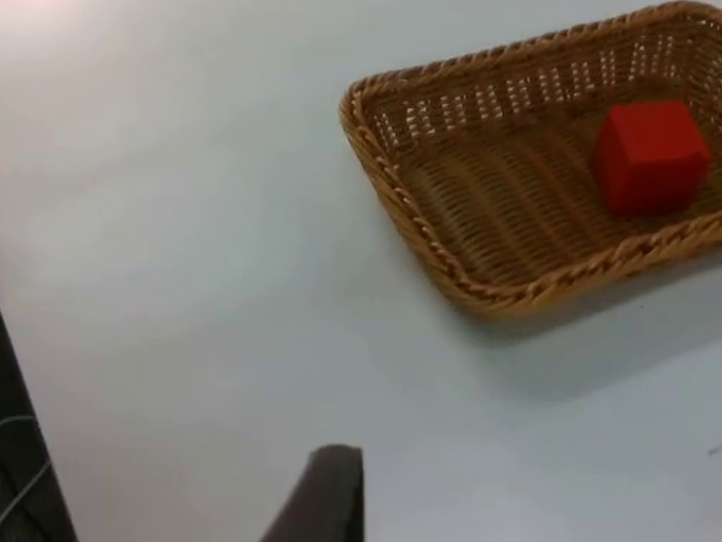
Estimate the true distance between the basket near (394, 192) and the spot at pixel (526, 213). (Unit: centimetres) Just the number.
10.3
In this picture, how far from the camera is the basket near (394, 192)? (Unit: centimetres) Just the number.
49.6
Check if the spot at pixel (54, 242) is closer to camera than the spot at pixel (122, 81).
yes
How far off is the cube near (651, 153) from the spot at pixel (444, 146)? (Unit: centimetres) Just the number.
13.7
